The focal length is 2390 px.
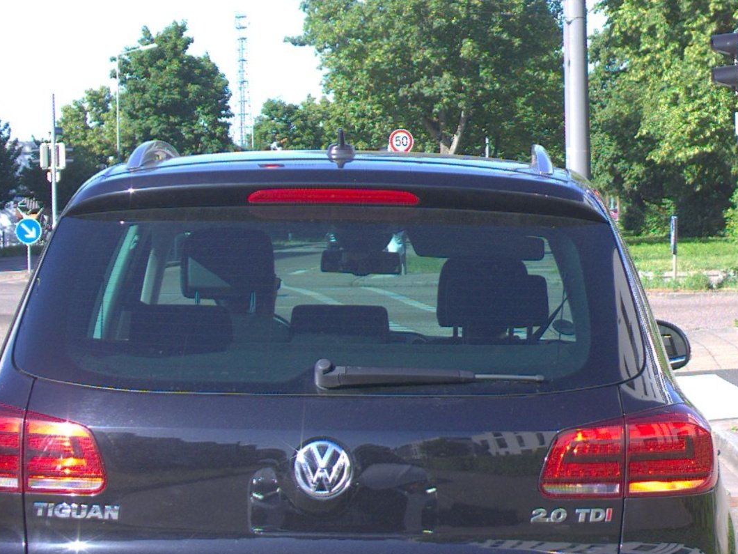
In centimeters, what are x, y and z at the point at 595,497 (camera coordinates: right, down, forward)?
(44, 43, 463)

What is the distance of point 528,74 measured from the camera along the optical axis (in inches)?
2660

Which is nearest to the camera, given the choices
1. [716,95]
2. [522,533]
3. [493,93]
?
[522,533]

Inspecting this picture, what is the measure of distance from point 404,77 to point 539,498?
210 ft

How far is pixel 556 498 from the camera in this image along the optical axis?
4740 mm

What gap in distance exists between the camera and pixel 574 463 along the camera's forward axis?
474 cm

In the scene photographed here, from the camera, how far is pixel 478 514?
4.73 meters

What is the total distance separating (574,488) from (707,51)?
4676cm

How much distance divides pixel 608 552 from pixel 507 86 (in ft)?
215

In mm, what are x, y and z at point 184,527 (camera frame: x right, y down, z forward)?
(-360, 485, 4689)

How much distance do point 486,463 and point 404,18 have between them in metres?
62.4

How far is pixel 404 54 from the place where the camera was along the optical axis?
220 ft

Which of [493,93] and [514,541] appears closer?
[514,541]

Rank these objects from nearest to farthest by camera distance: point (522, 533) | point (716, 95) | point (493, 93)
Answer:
point (522, 533)
point (716, 95)
point (493, 93)

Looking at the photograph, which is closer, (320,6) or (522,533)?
(522,533)

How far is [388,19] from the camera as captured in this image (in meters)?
70.0

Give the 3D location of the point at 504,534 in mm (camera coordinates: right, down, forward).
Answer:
(265, 501, 4687)

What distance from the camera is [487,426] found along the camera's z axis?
4.66 metres

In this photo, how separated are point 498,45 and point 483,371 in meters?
62.4

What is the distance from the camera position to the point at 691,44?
165ft

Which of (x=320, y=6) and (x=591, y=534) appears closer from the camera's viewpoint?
(x=591, y=534)

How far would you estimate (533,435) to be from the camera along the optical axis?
476 cm

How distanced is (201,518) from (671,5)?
45460 millimetres
